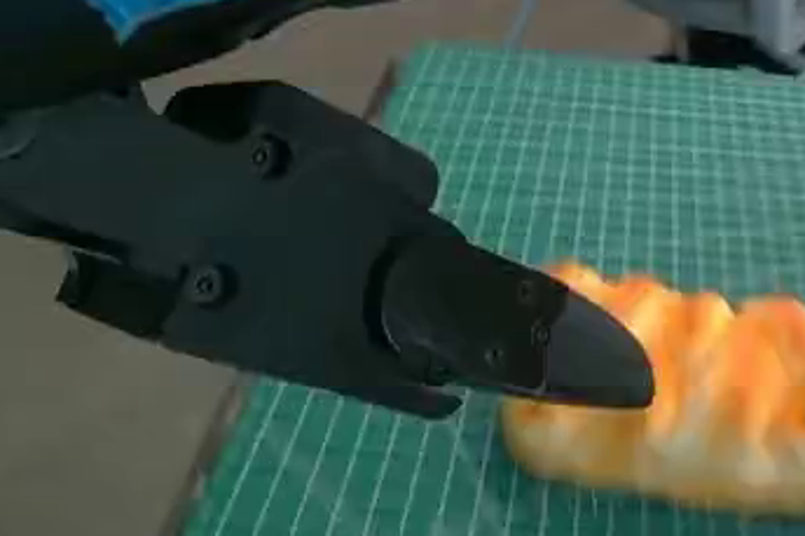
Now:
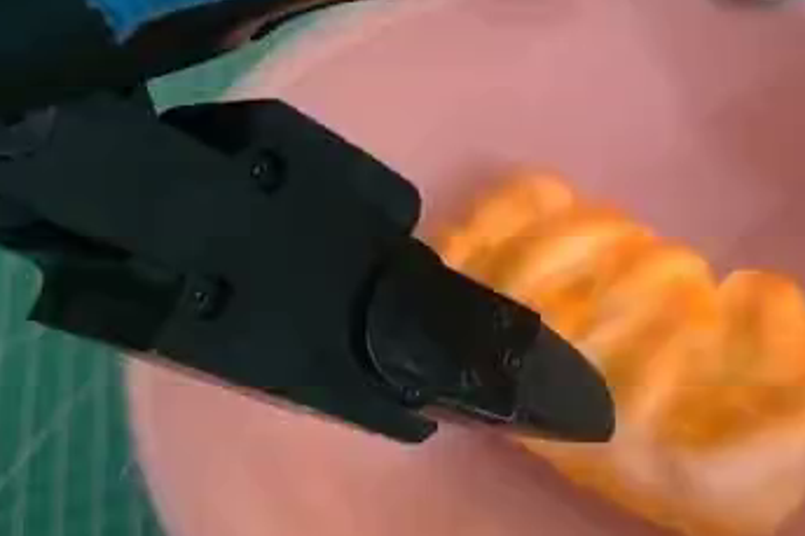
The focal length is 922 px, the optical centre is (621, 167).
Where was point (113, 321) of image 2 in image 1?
on the gripper
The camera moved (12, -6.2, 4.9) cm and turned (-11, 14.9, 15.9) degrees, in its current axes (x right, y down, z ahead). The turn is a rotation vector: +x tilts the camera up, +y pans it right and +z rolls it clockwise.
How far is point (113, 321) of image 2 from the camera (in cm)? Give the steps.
Match in image 1: it moves with the camera, so can't triangulate
Estimated depth ≈ 7.5 cm
